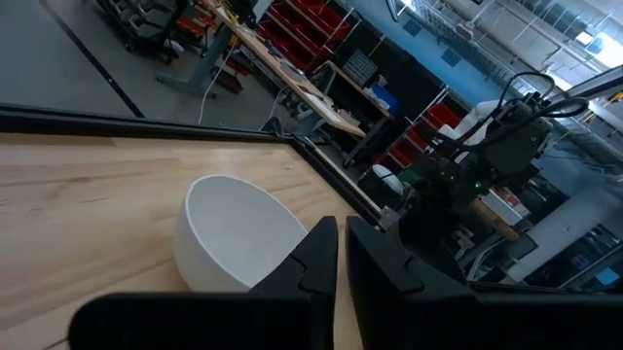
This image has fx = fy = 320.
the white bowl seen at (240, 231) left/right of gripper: Left
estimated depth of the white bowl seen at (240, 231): 35 centimetres
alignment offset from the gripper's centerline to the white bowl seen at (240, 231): 9 centimetres to the left, 12 centimetres down
